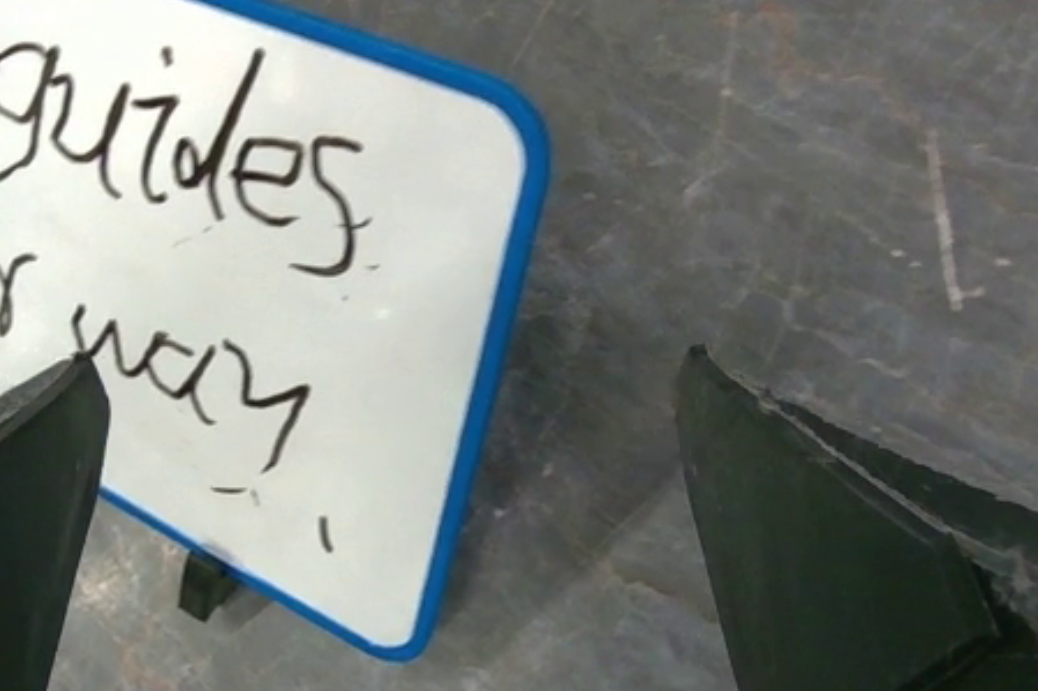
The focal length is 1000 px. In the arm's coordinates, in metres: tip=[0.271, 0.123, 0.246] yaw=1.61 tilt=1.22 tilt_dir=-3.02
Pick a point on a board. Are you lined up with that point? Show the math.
Board: pixel (421, 310)
Where the gripper would land if lowered vertically: (540, 508)
Offset right in the picture ≈ -0.019 m
Offset up in the picture ≈ 0.045 m
Picture right, in the arm's axes = (cos(yaw), sin(yaw)) = (cos(1.61), sin(1.61)) = (-0.039, 0.999)
Picture up, in the arm's axes = (-sin(yaw), cos(yaw)) = (-0.999, -0.039)
Move = offset right × picture right + offset up × picture up = -0.019 × (-0.039, 0.999) + 0.045 × (-0.999, -0.039) = (-0.044, -0.021) m
Goal = tip + move = (0.271, 0.123) + (-0.044, -0.021) = (0.227, 0.102) m
Length of the move = √((-0.044)² + (-0.021)²) = 0.049 m
Lined up (within 0.02 m)? 0.049 ≥ 0.02, so no
